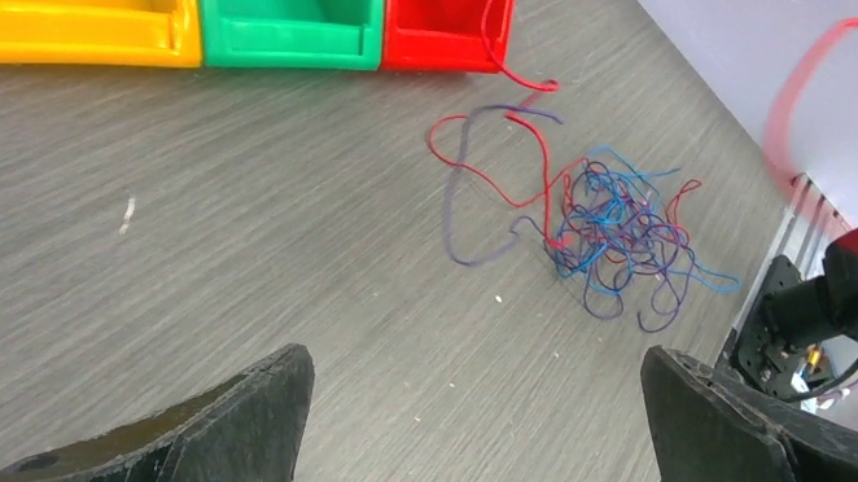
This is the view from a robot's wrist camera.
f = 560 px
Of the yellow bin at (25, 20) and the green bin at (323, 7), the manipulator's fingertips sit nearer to the yellow bin.
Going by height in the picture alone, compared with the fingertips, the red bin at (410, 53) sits higher.
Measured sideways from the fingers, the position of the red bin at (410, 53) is 61 mm left.
